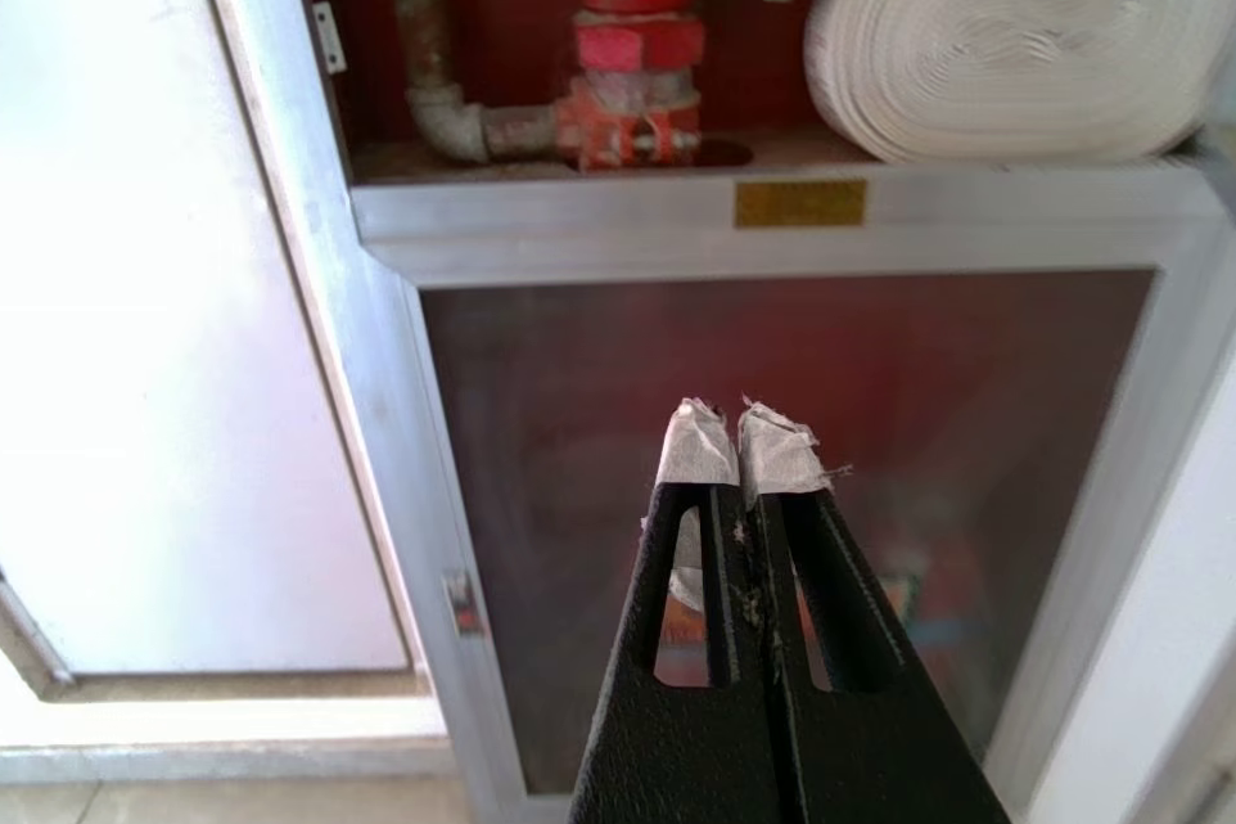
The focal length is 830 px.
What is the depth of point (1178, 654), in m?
0.740
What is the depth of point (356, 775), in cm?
131.2
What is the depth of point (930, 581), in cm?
81.9
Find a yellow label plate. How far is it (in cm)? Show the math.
Location: (771, 202)
Endpoints: (735, 205), (864, 202)
Size in the image = √((864 − 735)² + (205 − 202)²) = 129 px
Real size ≈ 9.2 cm
Distance = focal length × real size / size in the image = 830 × 9.2 / 129 = 59.2 cm
